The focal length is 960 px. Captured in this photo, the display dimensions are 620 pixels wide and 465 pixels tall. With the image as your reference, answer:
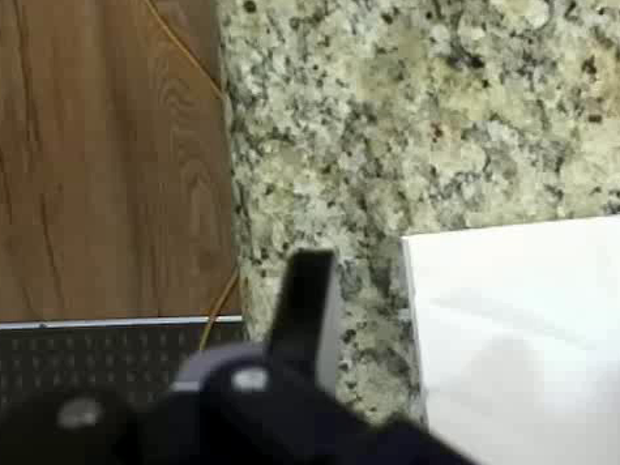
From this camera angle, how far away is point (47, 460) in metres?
0.10

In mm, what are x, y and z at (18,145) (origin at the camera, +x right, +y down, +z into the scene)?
(-382, -117, 1325)

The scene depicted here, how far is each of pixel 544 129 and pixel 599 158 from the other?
0.080ft

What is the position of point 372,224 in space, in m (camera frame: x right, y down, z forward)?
(0.025, -0.004, 0.382)

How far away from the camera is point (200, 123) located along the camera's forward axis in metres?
1.28

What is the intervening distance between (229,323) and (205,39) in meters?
0.39

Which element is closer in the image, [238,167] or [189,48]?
[238,167]

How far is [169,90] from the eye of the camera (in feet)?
4.18

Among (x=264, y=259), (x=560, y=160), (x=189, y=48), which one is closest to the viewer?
(x=560, y=160)

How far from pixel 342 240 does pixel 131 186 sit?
96.5cm

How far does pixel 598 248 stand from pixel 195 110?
98.3 cm

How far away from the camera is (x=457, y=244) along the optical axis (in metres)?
0.36

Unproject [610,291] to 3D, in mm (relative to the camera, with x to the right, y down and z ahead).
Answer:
(99, 20, 307)

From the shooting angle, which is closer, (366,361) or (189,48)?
(366,361)

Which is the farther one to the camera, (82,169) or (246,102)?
(82,169)

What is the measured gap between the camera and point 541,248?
13.64 inches

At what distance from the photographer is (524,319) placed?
0.29 m

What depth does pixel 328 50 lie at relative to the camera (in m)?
0.37

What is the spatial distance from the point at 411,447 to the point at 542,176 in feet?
0.94

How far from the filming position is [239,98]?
37.7cm

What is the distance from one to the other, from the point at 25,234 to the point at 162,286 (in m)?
0.20

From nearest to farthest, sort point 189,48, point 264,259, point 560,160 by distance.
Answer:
point 560,160, point 264,259, point 189,48

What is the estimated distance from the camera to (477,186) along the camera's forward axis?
37.2 cm
